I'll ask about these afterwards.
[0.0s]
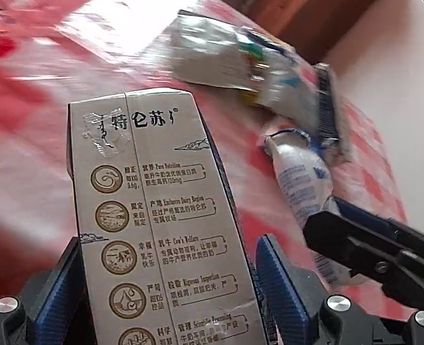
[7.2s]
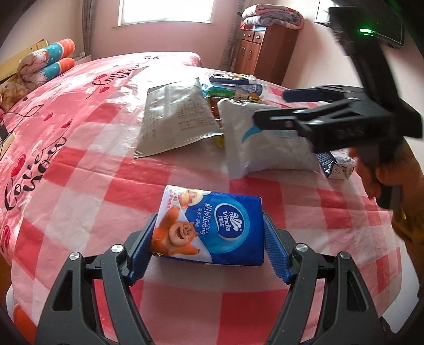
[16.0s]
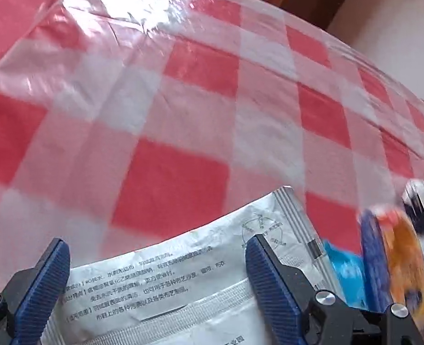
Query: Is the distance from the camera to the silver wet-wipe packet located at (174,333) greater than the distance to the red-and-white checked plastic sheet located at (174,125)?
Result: No
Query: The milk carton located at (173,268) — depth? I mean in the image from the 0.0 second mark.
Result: Around 0.096 meters
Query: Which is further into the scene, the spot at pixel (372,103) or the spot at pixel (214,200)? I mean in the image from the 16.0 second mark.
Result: The spot at pixel (372,103)
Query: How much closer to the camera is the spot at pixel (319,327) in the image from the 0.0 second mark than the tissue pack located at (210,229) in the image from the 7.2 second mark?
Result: 0.024 meters
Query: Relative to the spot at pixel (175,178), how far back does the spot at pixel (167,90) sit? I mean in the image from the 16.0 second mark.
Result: Around 0.028 meters
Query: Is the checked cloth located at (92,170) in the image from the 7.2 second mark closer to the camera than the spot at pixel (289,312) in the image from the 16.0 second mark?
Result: No
